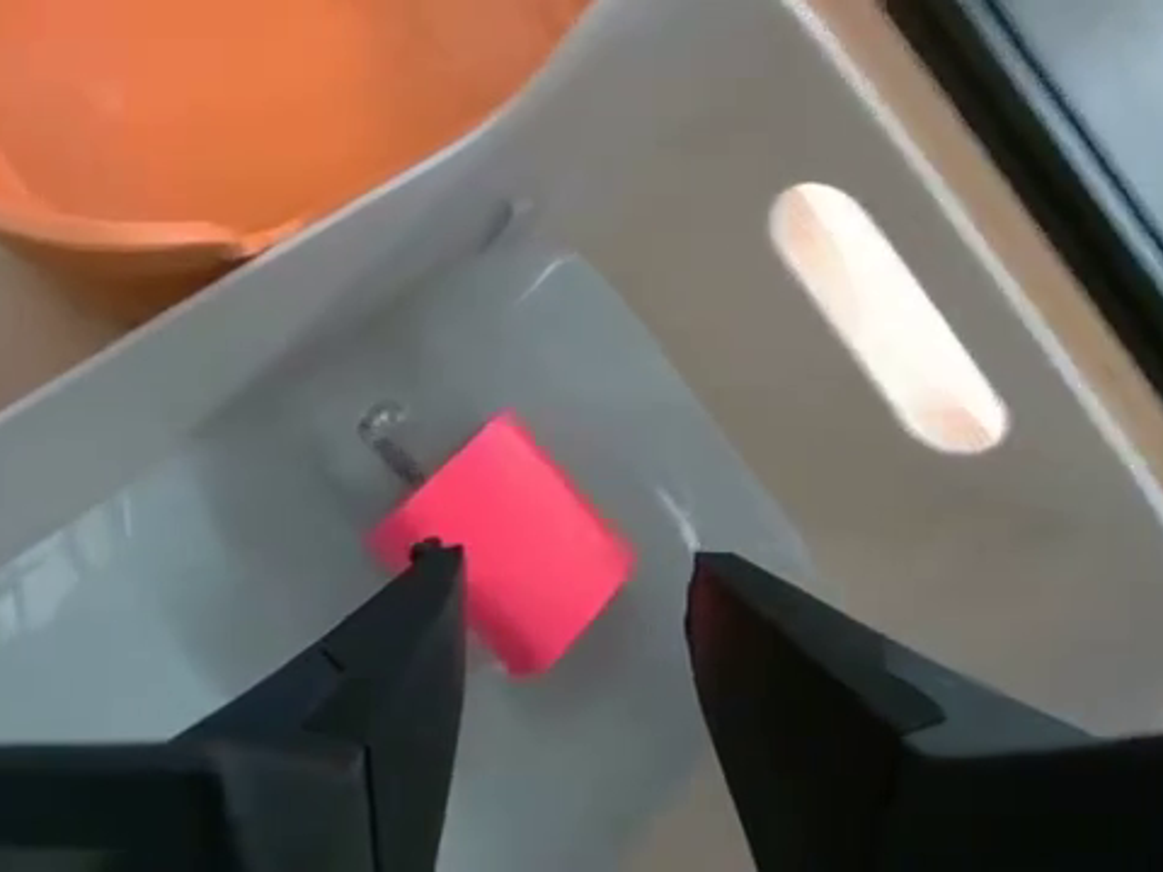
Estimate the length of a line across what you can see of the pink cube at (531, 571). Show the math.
Actual size: about 3.8 cm
Edge pixels: (434, 474), (587, 627)
Size in pixels = sqrt((587 - 434)^2 + (627 - 474)^2) = 216 px
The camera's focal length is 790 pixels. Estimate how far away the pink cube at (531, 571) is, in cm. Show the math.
Distance from the camera = focal length * actual size / size in pixels = 790 * 3.8 / 216 = 13.9 cm
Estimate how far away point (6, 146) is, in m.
0.162
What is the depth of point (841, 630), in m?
0.077
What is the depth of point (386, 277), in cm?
15.7
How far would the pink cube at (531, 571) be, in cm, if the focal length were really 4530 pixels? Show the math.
Distance from the camera = focal length * actual size / size in pixels = 4530 * 3.8 / 216 = 79.7 cm
